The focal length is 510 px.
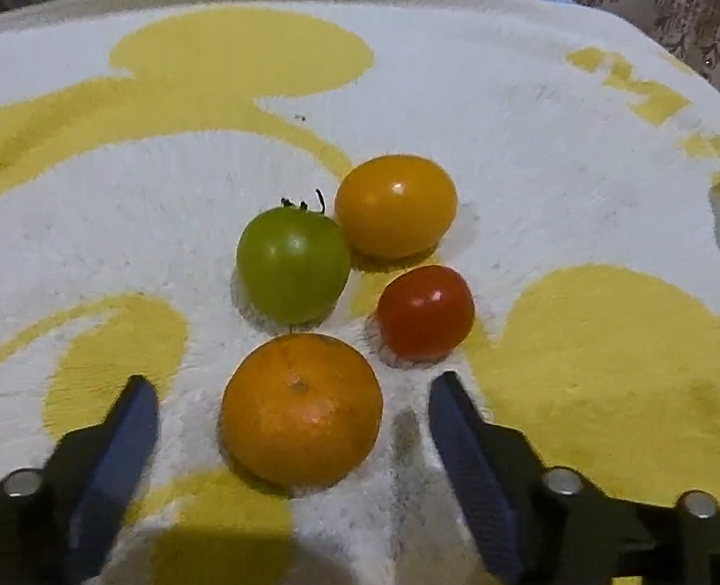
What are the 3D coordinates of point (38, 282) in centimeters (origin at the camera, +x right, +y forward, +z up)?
(-10.9, 14.7, 0.2)

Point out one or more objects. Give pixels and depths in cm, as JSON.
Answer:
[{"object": "yellow-patterned cloth", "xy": [586, 367], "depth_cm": 16.0}, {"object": "orange", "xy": [300, 409], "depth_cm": 10.8}]

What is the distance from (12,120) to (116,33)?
0.110 m

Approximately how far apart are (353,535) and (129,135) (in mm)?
181

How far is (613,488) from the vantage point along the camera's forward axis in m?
0.133

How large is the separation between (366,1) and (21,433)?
33.8cm

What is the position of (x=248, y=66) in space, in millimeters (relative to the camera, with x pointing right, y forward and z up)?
(-57, 244, 120)

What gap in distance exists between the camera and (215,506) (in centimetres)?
11.8

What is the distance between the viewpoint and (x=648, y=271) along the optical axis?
190mm

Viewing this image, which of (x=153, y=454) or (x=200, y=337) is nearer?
(x=153, y=454)

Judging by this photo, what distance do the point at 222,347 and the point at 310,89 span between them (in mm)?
148

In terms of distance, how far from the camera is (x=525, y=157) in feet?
0.731

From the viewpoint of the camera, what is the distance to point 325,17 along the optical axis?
0.989ft

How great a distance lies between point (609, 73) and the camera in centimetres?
27.8

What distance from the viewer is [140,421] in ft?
0.332

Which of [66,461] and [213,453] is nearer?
[66,461]

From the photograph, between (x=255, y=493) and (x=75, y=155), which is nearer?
(x=255, y=493)

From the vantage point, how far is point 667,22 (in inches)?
16.85
